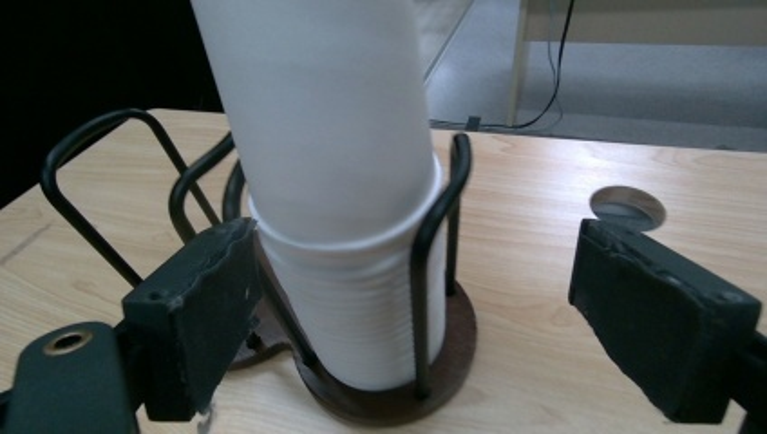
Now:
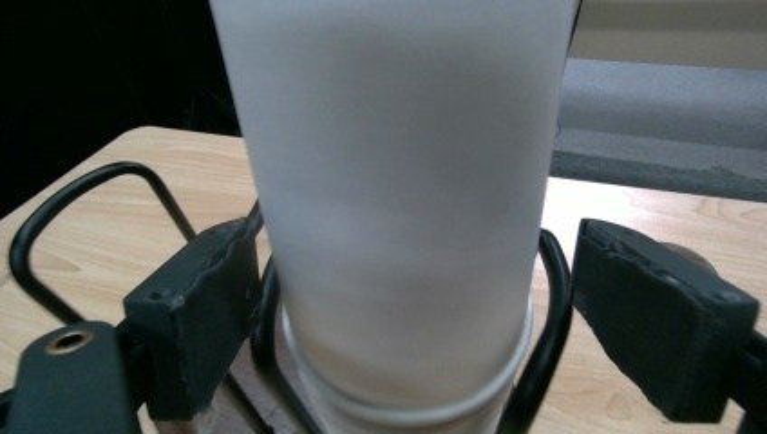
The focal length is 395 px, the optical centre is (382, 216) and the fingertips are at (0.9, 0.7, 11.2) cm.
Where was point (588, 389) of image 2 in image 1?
[537, 304]
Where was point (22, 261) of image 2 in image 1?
[50, 179]
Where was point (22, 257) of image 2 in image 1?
[50, 177]
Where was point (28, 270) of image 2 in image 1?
[54, 188]
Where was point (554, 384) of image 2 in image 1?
[507, 301]
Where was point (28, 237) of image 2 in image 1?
[52, 163]
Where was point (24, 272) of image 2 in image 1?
[51, 188]
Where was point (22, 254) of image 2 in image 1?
[50, 174]
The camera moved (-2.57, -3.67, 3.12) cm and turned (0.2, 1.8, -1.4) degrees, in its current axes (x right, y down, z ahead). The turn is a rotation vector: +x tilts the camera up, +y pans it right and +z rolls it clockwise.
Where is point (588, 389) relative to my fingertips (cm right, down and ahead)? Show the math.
Same point in image 1: (537, 304)
Lens distortion: small
With the camera's turn undone = (537, 304) rotated by (-0.2, -1.8, 1.4) degrees = (521, 308)
Disparity in y = 308 - 389 = -81 px
Pixels from centre = 308 - 216 = 92 px
Depth = (focal length · move down - pixels from centre · move ahead) / disparity = (395 · (-3.67) - 92 · 3.12) / (-81) = (-1449.65 - 287.04) / (-81) = -1736.69 / (-81) = 21.4 cm
Right of the camera ≈ 11.3 cm
Down from the camera ≈ 9.5 cm
From the fingertips = (right, down, depth) - fingertips = (11.3, 9.5, 21.4) - (0.9, 0.7, 11.2) = (10.4, 8.8, 10.2) cm
Between the fingers? no
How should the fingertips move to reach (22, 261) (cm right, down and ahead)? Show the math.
Same point in image 1: (50, 179)
Lens distortion: small
With the camera's turn undone = (50, 179) rotated by (-0.2, -1.8, 1.4) degrees = (29, 171)
Disparity in y = 171 - 261 = -90 px
Pixels from centre = 171 - 216 = -45 px
Depth = (focal length · move down - pixels from centre · move ahead) / disparity = (395 · (-3.67) - (-45) · 3.12) / (-90) = (-1449.65 - (-140.4)) / (-90) = -1309.25 / (-90) = 14.5 cm
Right of the camera ≈ -13.4 cm
Down from the camera ≈ 1.7 cm
From the fingertips = (right, down, depth) - fingertips = (-13.4, 1.7, 14.5) - (0.9, 0.7, 11.2) = (-14.3, 1.0, 3.3) cm
Between the fingers? no
